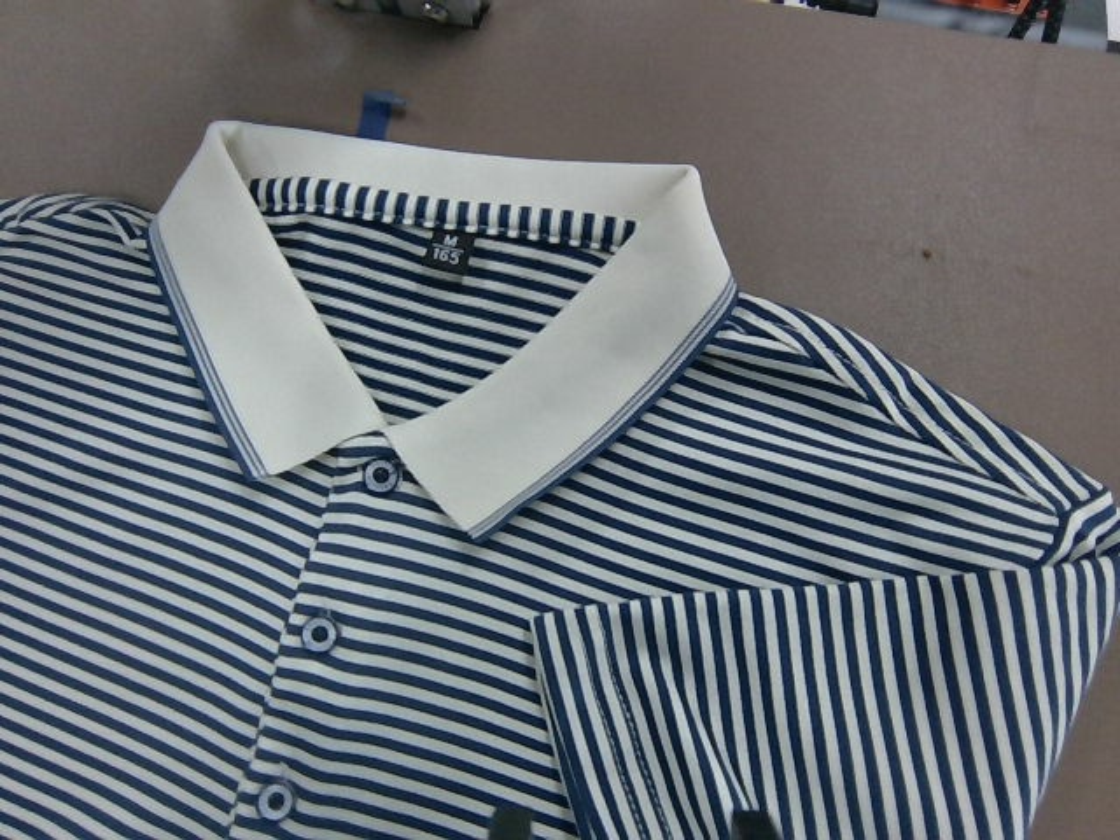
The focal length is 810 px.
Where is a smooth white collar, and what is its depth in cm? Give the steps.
Pixel: (286, 394)
Endpoints: (176, 312), (686, 362)
Apparent span = sqrt((686 - 176)**2 + (362 - 312)**2) = 512 px
True span ~ 16.4 cm
Distance = focal length * true span / apparent span = 810 * 16.4 / 512 = 25.9 cm
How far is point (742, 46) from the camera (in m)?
0.271
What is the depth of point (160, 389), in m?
0.265
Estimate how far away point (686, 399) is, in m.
0.252
